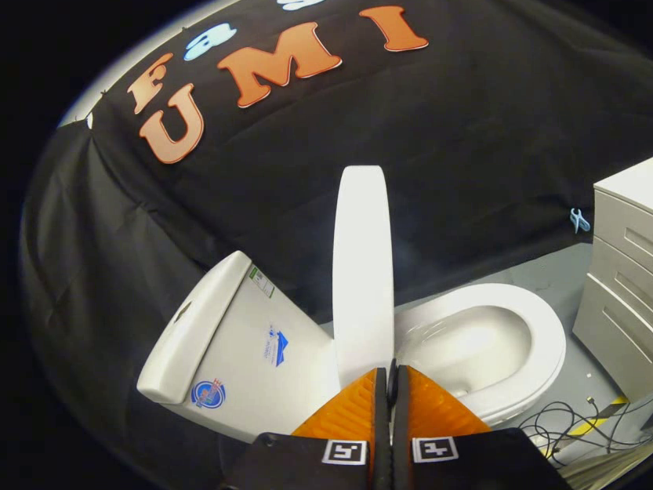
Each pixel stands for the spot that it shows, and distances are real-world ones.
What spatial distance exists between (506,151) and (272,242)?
1.042 meters

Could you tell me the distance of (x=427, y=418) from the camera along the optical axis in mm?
74

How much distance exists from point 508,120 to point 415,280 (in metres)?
0.922

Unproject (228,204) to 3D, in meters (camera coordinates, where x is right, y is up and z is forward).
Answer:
(-0.416, 0.197, 1.010)

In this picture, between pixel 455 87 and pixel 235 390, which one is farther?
pixel 455 87

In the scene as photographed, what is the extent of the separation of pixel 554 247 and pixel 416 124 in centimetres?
91.4

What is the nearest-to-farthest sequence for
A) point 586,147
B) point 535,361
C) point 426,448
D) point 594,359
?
point 426,448
point 535,361
point 594,359
point 586,147

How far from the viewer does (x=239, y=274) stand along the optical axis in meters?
0.483

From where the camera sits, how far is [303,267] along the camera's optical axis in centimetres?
116.9

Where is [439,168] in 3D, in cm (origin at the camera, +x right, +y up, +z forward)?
(39.4, 33.1, 84.0)

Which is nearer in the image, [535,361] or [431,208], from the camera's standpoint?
[535,361]

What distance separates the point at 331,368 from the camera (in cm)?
54.1

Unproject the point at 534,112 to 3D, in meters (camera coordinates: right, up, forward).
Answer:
(0.733, 0.639, 0.618)

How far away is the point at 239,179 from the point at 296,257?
458 millimetres

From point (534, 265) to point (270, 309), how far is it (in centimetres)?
107.4

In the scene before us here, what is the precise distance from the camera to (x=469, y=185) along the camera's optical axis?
85.3 cm

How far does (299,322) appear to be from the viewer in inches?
22.04

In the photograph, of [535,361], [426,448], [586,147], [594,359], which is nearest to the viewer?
[426,448]

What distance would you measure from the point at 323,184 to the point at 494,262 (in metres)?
0.859

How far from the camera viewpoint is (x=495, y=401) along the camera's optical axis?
25.5 centimetres

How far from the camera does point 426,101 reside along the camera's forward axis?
71.1 centimetres

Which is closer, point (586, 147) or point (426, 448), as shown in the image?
point (426, 448)

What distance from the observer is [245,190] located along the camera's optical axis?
96.9 centimetres
